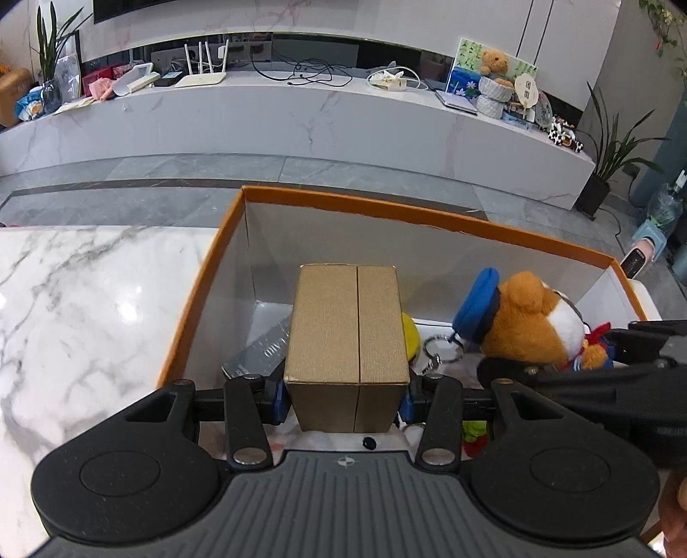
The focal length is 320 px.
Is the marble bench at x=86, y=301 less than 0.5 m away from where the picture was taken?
Yep
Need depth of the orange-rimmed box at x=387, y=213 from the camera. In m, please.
Estimated at 0.186 m.
